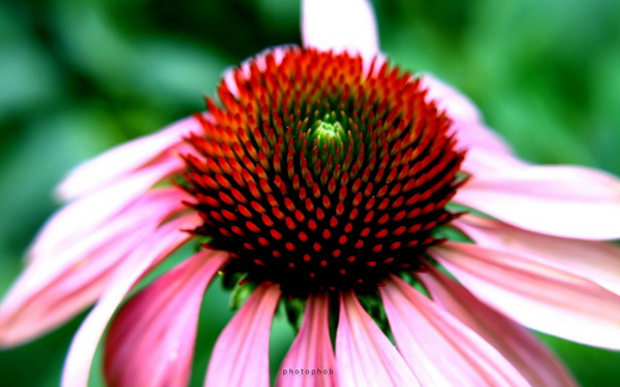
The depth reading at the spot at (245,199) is 125 millimetres.
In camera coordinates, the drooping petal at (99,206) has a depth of 130 millimetres.
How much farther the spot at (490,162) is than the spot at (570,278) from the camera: 23 millimetres.
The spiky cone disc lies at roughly 126 millimetres from the camera.
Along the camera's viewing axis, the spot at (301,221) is 123 millimetres out.
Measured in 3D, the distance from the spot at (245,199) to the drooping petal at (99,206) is 20 millimetres.
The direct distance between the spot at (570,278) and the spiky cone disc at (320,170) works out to 33 millimetres.
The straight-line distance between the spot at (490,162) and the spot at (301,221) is 36 millimetres.
